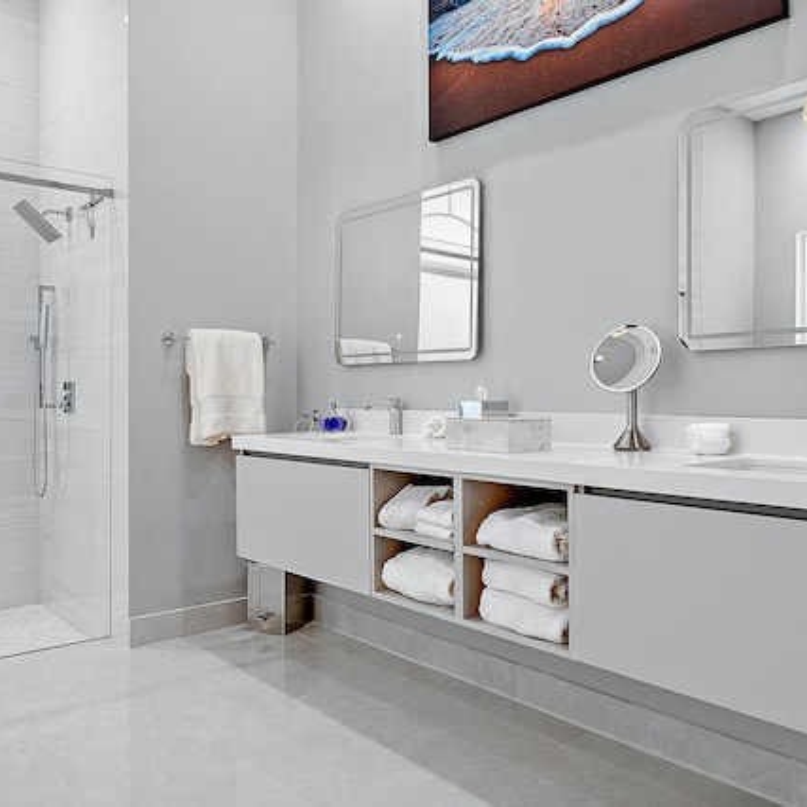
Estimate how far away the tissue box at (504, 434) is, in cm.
211.3
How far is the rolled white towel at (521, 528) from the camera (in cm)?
193.0
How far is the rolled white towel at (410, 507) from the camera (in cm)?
225.6
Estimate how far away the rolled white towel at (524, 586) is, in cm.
190.4
